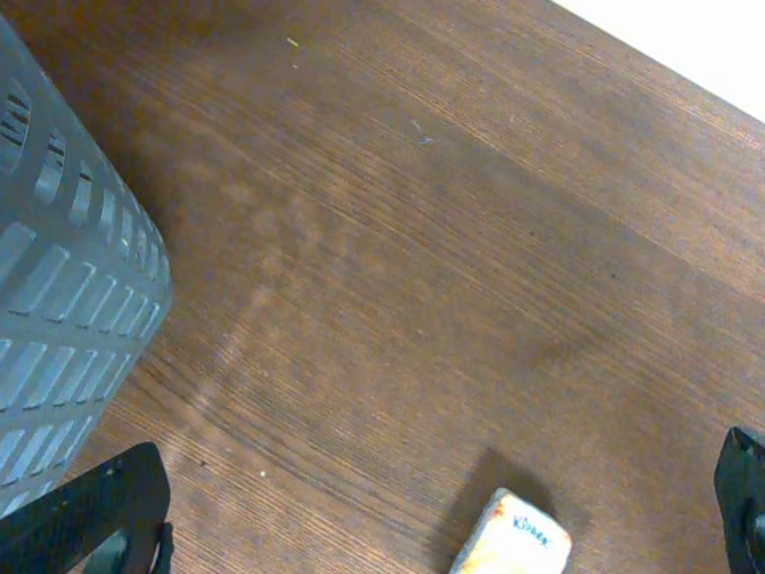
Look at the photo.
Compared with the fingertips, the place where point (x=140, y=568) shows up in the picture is lower.
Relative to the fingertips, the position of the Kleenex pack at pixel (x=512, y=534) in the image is lower.
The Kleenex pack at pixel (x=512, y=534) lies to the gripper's right.
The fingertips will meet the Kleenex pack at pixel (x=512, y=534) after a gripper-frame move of 0.050 m to the right, 0.194 m down and 0.140 m forward.
